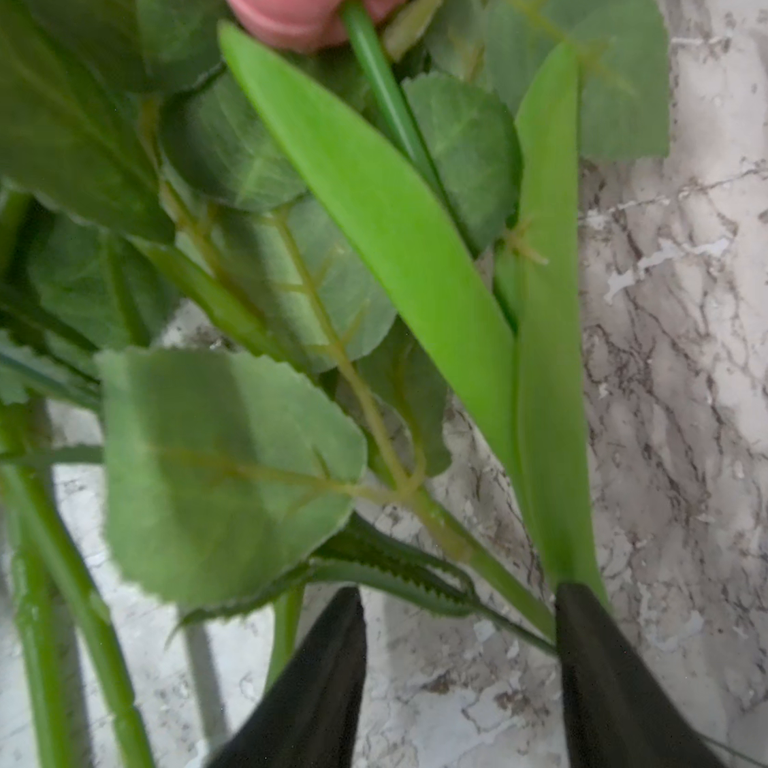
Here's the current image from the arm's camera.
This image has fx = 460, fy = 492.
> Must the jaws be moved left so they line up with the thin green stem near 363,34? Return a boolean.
true
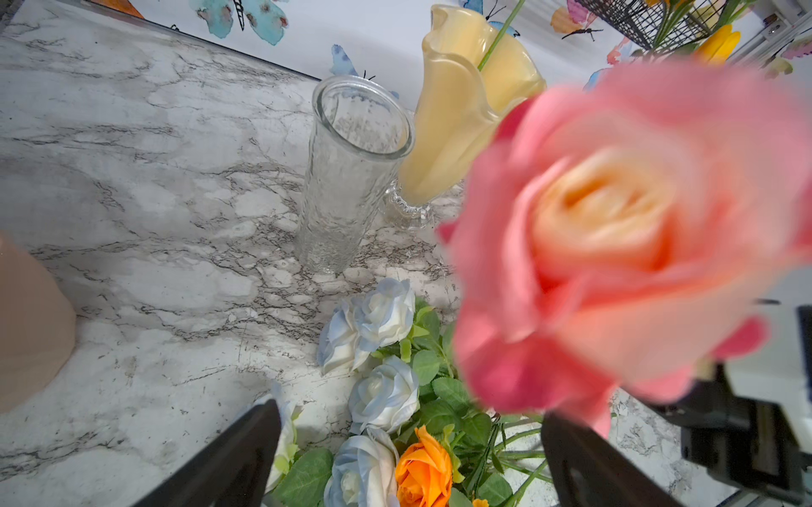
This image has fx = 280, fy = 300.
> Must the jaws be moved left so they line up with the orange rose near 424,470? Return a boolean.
false
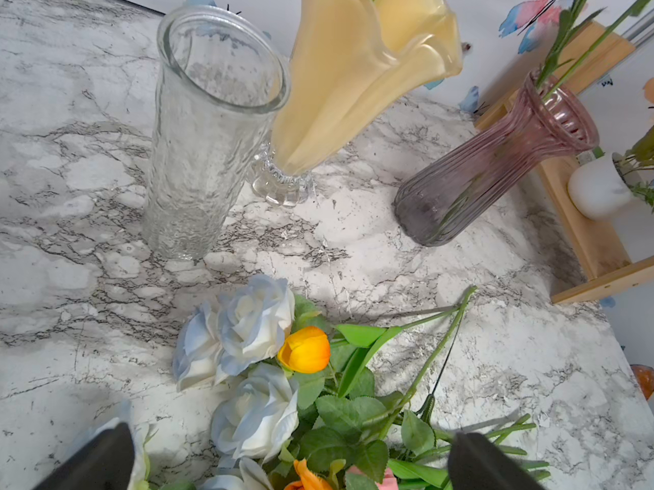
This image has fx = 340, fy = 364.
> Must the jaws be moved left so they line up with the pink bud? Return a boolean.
false
